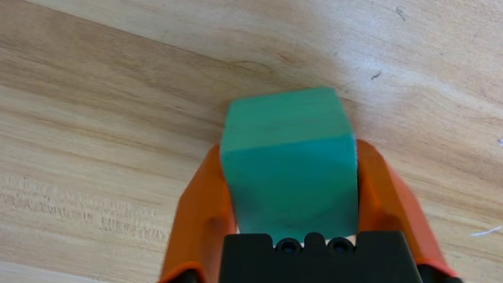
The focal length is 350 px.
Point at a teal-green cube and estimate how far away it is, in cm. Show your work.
Location: (289, 149)
Opposite edges: (224, 173), (355, 160)
Apparent size = √((355 - 224)² + (173 - 160)²) = 132 px
Real size ≈ 4.1 cm
Depth = focal length × real size / apparent size = 350 × 4.1 / 132 = 10.9 cm
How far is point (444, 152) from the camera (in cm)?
15.0
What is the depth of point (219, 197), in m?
0.105
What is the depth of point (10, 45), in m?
0.126
